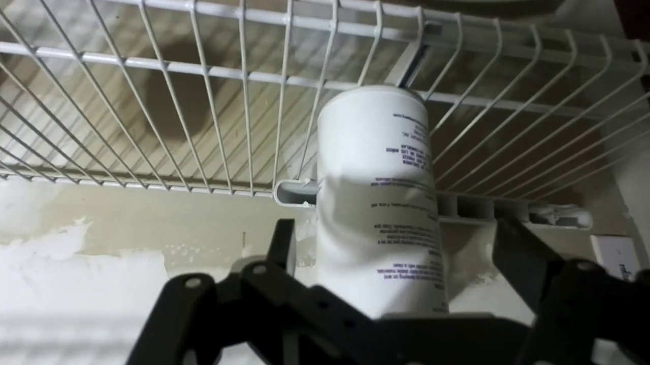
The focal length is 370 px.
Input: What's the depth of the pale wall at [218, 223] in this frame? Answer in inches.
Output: 18.8
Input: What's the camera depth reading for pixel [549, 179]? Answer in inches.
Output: 15.8
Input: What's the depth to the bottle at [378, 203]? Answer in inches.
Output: 8.4
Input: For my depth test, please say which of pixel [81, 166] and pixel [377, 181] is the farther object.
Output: pixel [81, 166]
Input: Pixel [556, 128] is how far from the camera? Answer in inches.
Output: 12.0
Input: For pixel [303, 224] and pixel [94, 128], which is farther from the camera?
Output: pixel [303, 224]
